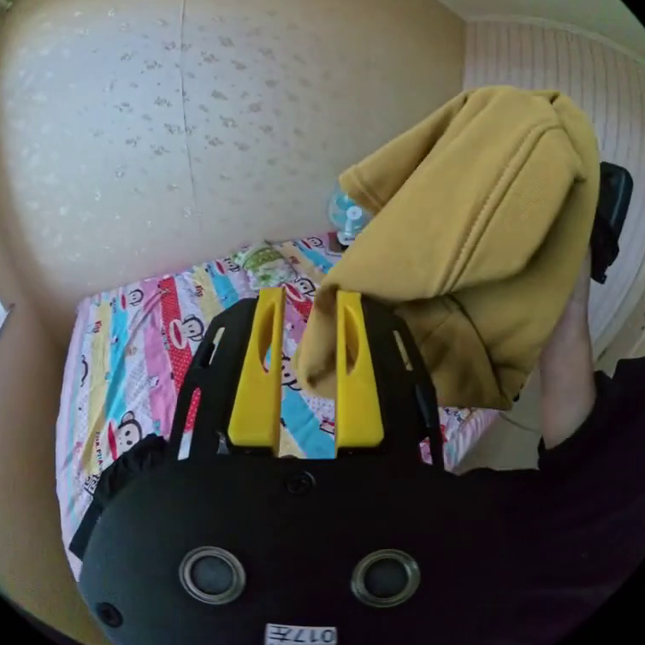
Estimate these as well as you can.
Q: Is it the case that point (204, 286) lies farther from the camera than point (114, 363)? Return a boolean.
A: True
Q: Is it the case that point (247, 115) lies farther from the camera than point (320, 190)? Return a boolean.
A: False
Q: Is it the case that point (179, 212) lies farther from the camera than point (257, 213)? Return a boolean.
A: False
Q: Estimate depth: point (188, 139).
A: About 1.11m
